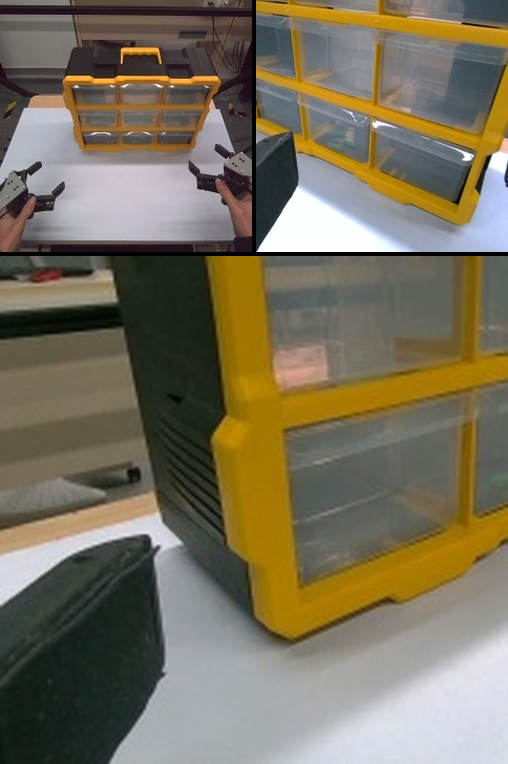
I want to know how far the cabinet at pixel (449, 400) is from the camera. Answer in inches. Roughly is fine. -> 11 inches
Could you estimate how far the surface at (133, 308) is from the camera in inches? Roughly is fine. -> 13 inches
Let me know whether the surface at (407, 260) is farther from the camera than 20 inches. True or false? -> False
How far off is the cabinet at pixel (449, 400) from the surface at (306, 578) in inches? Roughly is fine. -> 5 inches
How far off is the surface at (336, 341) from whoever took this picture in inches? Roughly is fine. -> 10 inches
